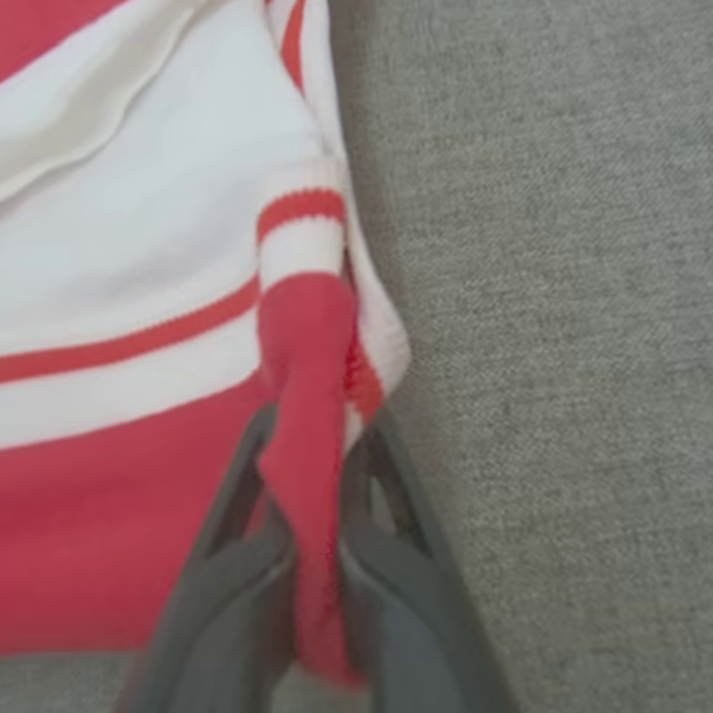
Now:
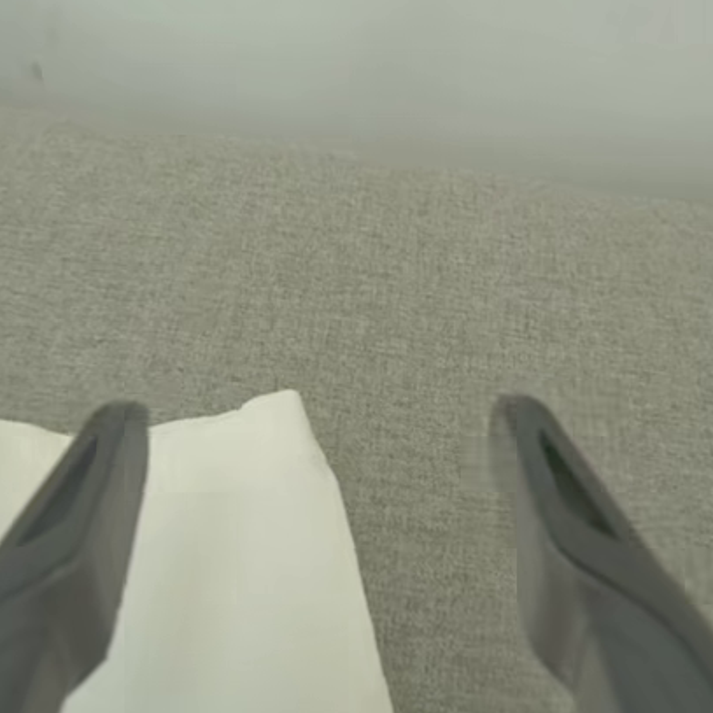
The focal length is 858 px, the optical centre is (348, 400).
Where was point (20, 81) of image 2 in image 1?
out of view
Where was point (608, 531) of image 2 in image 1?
on the gripper
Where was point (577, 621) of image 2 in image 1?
on the gripper
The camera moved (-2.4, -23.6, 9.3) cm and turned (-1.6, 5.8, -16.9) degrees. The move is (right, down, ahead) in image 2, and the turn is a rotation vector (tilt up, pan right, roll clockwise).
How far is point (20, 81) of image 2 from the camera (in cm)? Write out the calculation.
In image 1: out of view, so can't triangulate
Estimated depth ≈ 40.1 cm
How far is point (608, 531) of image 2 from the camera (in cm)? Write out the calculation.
In image 1: it moves with the camera, so can't triangulate
Estimated depth ≈ 8.7 cm
